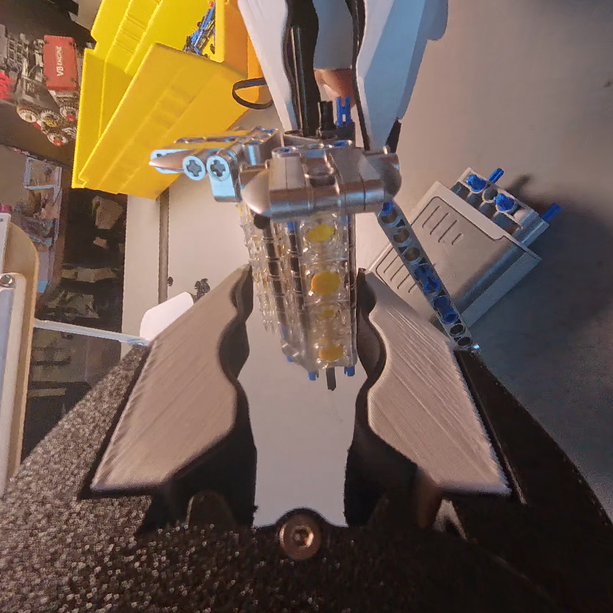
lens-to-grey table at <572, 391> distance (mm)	146
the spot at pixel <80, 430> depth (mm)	72
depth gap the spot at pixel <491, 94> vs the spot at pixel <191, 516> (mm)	128
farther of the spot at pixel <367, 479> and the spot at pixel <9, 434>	spot at pixel <9, 434>
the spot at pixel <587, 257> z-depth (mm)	148
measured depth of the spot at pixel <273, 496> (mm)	269
